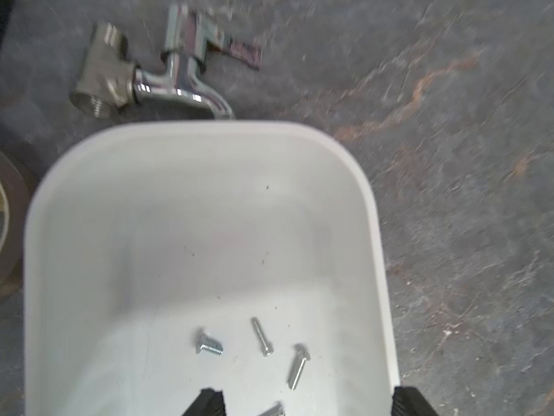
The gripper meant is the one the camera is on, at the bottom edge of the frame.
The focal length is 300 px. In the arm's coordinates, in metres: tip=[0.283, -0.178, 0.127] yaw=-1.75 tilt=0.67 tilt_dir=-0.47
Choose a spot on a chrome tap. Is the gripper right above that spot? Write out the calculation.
Chrome tap: at (156, 80)
Where the gripper would land: (267, 346)
Error right in the image: about -0.075 m
Error up in the image: about 0.158 m
Image right, in the arm's axes = (cos(yaw), sin(yaw)) = (cos(-1.75), sin(-1.75)) = (-0.178, -0.984)
Image up, in the arm's axes = (-sin(yaw), cos(yaw)) = (0.984, -0.178)
Move = error right * image right + error up * image up = -0.075 * (-0.178, -0.984) + 0.158 * (0.984, -0.178) = (0.169, 0.046) m
New position = tip + move = (0.283, -0.178) + (0.169, 0.046) = (0.452, -0.132) m
Distance to move = sqrt(0.169^2 + 0.046^2) = 0.175 m
Lined up (within 0.02 m)? 0.175 >= 0.02, so no
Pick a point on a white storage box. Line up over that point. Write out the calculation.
White storage box: at (204, 129)
Where the gripper would land: (267, 346)
Error right in the image: about -0.039 m
Error up in the image: about 0.109 m
Image right, in the arm's axes = (cos(yaw), sin(yaw)) = (cos(-1.75), sin(-1.75)) = (-0.178, -0.984)
Image up, in the arm's axes = (-sin(yaw), cos(yaw)) = (0.984, -0.178)
Move = error right * image right + error up * image up = -0.039 * (-0.178, -0.984) + 0.109 * (0.984, -0.178) = (0.114, 0.019) m
New position = tip + move = (0.283, -0.178) + (0.114, 0.019) = (0.397, -0.159) m
Distance to move = sqrt(0.114^2 + 0.019^2) = 0.116 m
Lined up to begin with (within 0.02 m)? 0.116 >= 0.02, so no
